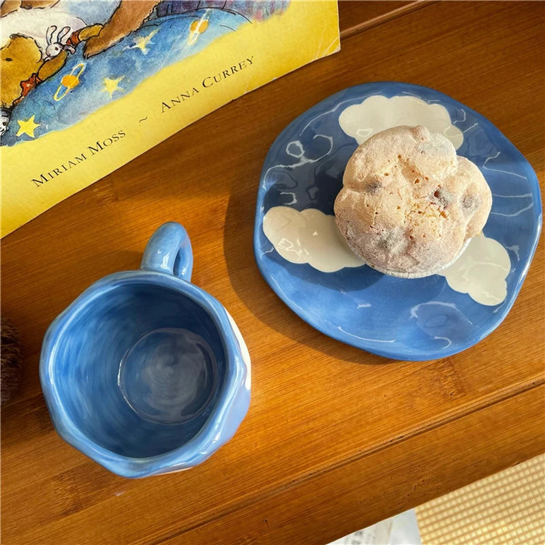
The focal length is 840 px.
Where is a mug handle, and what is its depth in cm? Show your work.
Location: (169, 251)
Edges: (163, 223), (175, 276)
Size in the image = √((175 − 163)² + (276 − 223)²) = 54 px
True size ≈ 2.4 cm
Distance = focal length × true size / size in the image = 840 × 2.4 / 54 = 37.3 cm
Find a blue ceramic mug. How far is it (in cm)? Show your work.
Location: (146, 366)
Edges: (131, 476), (168, 223)
Size in the image = √((168 − 131)² + (476 − 223)²) = 256 px
True size ≈ 11.8 cm
Distance = focal length × true size / size in the image = 840 × 11.8 / 256 = 38.7 cm
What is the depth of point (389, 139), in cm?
38.7
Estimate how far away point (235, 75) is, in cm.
41.7
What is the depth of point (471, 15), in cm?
43.9
